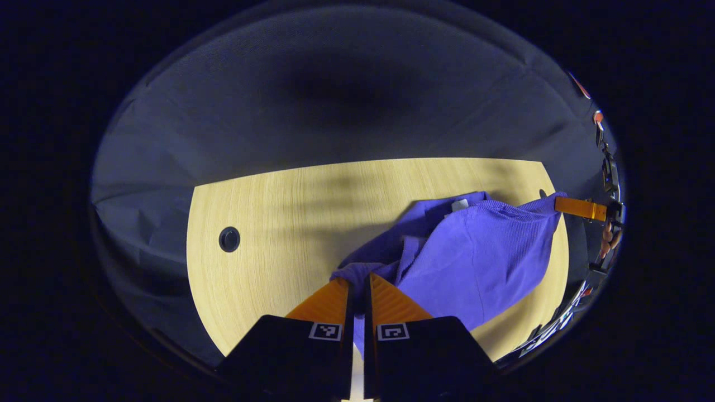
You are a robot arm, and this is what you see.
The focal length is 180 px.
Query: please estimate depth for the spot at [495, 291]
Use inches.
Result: It's 8.3 inches away.
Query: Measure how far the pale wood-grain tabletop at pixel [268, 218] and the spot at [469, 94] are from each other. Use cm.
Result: They're about 38.6 centimetres apart.
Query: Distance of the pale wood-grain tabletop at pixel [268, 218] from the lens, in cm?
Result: That's 29.8 centimetres.
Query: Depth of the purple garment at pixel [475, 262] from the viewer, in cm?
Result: The camera is 24.7 centimetres from the purple garment at pixel [475, 262].
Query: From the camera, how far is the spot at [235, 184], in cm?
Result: It's roughly 32.8 centimetres from the lens.
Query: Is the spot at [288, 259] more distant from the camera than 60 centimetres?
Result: nope
